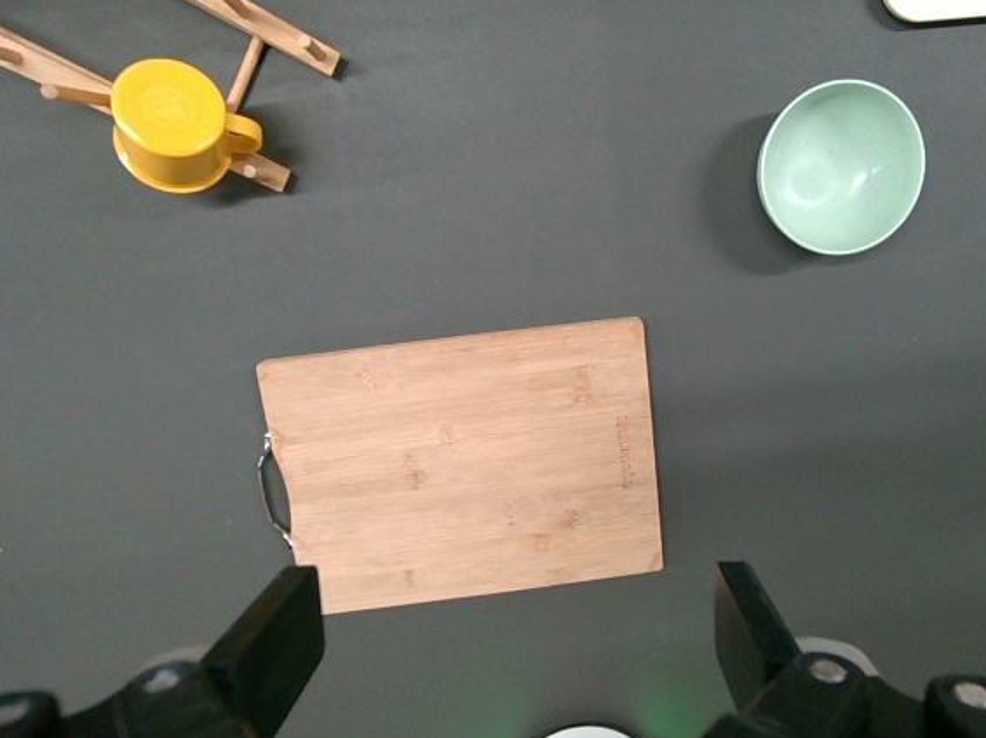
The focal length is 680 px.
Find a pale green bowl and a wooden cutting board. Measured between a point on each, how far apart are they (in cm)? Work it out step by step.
Pale green bowl: pixel (842, 157), depth ≈ 56.7 cm
Wooden cutting board: pixel (465, 465), depth ≈ 59.8 cm
Offset across the image ≈ 41.7 cm
Depth offset = 59.8 - 56.7 = 3.1 cm
Straight-line distance = √(offset across the image² + depth offset²) = √(41.7² + 3.1²) = 41.8 cm
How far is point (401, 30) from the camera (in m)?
0.537
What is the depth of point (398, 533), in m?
0.607
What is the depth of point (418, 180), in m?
0.559
